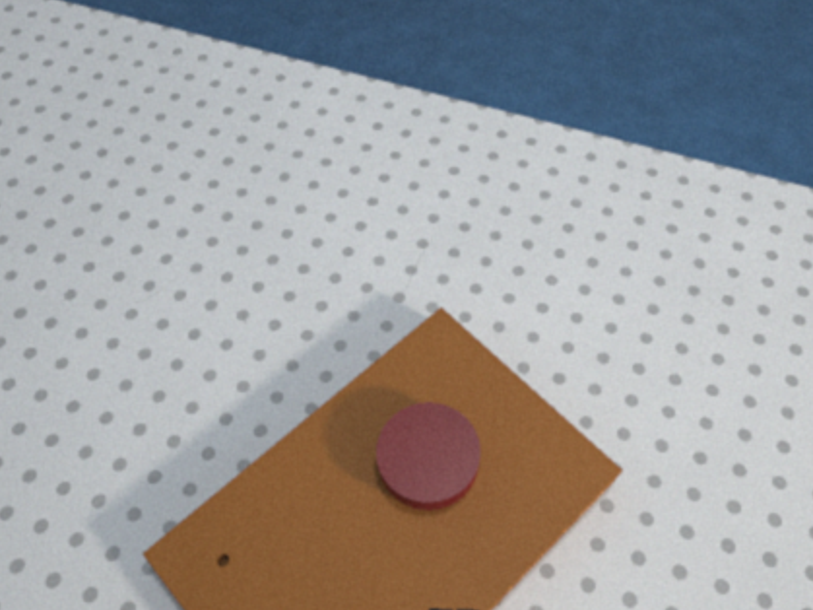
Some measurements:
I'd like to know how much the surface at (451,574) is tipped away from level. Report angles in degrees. 0
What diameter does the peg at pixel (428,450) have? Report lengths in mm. 44
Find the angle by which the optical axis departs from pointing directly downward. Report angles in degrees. 31
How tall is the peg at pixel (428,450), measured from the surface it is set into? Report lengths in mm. 14
